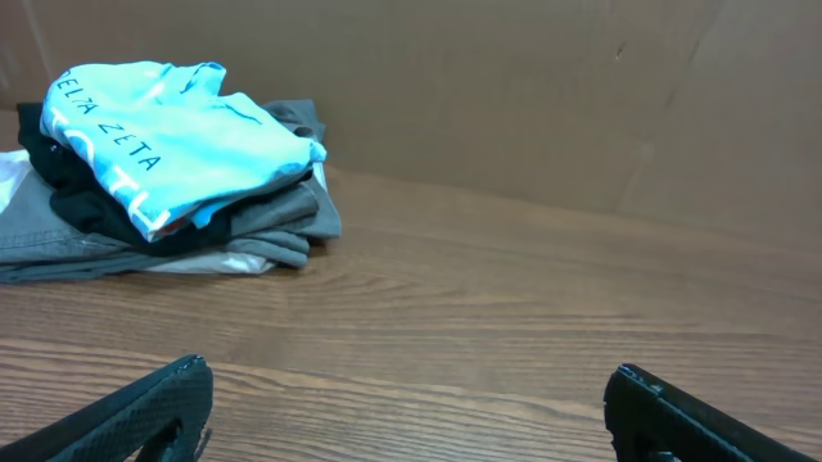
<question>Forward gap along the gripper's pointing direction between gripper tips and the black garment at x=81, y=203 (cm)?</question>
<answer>Around 21.8 centimetres.</answer>
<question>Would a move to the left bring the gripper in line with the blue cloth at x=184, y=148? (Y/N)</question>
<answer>Y.</answer>
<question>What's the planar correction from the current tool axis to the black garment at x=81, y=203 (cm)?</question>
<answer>25.0 centimetres to the left / 4.5 centimetres down.</answer>
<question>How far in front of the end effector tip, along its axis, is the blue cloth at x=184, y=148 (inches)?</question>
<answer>Around 9.9 inches.</answer>
